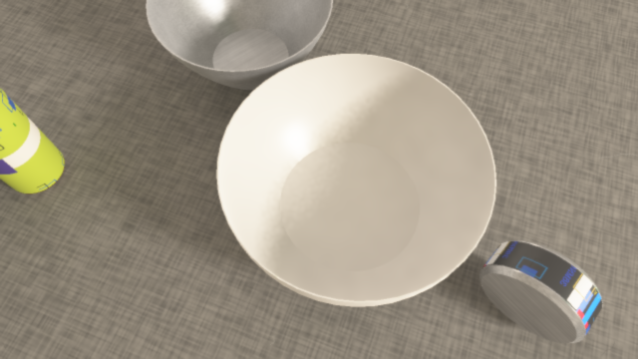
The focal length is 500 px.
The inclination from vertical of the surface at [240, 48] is 90 deg.
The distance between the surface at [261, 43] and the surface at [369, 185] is 20.6 centimetres.
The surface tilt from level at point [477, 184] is 72 deg.
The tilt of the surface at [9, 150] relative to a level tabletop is 90 deg.
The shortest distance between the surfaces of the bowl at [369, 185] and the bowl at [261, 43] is 0.6 centimetres.
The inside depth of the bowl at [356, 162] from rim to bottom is 8.0 centimetres.
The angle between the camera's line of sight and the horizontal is 64 deg.
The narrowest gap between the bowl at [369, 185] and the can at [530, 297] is 2.0 centimetres.
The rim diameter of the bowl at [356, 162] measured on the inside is 21.6 centimetres.
